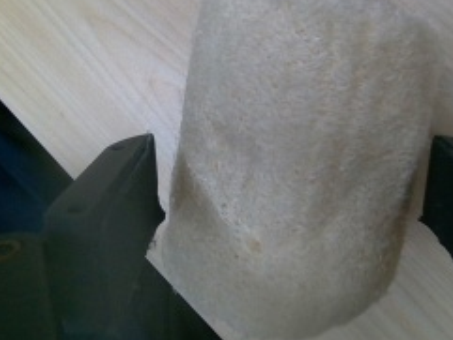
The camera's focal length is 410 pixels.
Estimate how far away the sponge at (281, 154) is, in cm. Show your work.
True span: about 4.8 cm
Edge pixels: (180, 135), (413, 180)
Span in the image = sqrt((413 - 180)^2 + (180 - 135)^2) = 237 px
Depth = focal length * true span / span in the image = 410 * 4.8 / 237 = 8.3 cm
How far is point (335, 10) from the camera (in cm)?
6.9
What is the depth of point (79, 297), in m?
0.068
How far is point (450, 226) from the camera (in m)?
0.089
